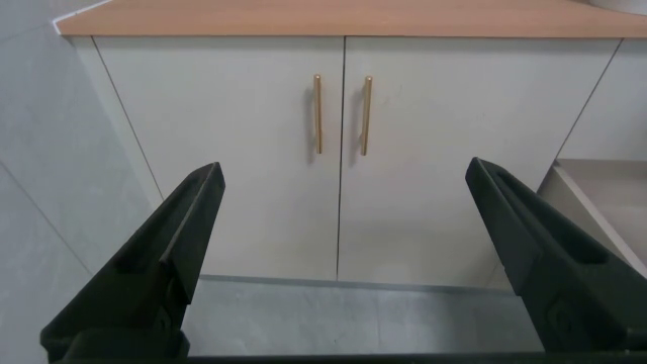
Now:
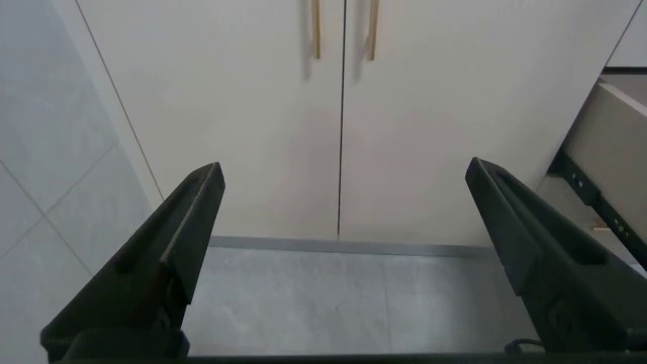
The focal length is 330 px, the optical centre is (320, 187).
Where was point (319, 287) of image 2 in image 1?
[320, 321]
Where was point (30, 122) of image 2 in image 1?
[84, 209]
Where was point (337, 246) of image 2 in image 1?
[335, 284]
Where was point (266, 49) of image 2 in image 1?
[276, 141]
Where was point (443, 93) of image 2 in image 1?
[424, 175]
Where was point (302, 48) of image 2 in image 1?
[306, 141]
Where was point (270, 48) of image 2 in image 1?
[279, 141]
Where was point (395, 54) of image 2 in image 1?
[384, 147]
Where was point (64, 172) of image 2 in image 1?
[107, 243]
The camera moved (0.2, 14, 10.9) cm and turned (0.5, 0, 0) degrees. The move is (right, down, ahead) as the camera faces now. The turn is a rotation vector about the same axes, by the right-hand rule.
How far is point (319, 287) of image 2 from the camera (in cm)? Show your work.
Match in image 1: (320, 321)
Lens distortion: small
With the camera's turn undone = (320, 321) rotated by (-0.5, 0, 0) degrees = (320, 324)
Disparity in y = 324 - 287 = 37 px
Pixels from centre = 324 - 187 = 137 px
Depth = (focal length * move down - pixels from centre * move ahead) / disparity = (330 * 14 - 137 * 10.9) / 37 = (4620 - 1493.3) / 37 = 3126.7 / 37 = 84.5 cm
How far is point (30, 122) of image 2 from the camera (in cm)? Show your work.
Match in image 1: (84, 209)
Lens distortion: small
With the camera's turn undone = (84, 209) rotated by (-0.5, 0, 0) degrees = (84, 212)
Disparity in y = 212 - 122 = 90 px
Pixels from centre = 212 - 187 = 25 px
Depth = (focal length * move down - pixels from centre * move ahead) / disparity = (330 * 14 - 25 * 10.9) / 90 = (4620 - 272.5) / 90 = 4347.5 / 90 = 48.3 cm
